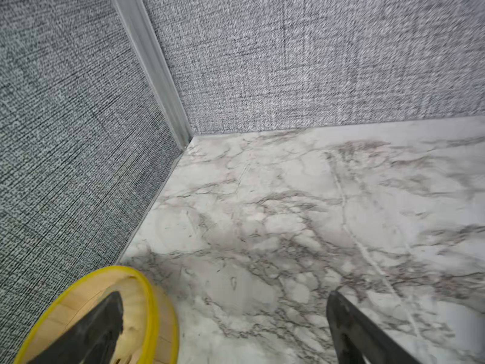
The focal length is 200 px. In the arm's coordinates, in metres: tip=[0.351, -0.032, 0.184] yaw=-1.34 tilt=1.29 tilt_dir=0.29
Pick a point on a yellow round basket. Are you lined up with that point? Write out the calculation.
Yellow round basket: at (152, 302)
Spot straight below the gripper: (254, 363)
Error right in the picture ≈ -0.093 m
Error up in the picture ≈ 0.039 m
Picture right, in the arm's axes = (cos(yaw), sin(yaw)) = (cos(-1.34), sin(-1.34)) = (0.229, -0.973)
Picture up, in the arm's axes = (-sin(yaw), cos(yaw)) = (0.973, 0.229)
Move = error right × picture right + error up × picture up = -0.093 × (0.229, -0.973) + 0.039 × (0.973, 0.229) = (0.017, 0.099) m
Goal = tip + move = (0.351, -0.032) + (0.017, 0.099) = (0.368, 0.067) m
Length of the move = √(0.017² + 0.099²) = 0.100 m
Lined up (within 0.02 m)? 0.100 ≥ 0.02, so no
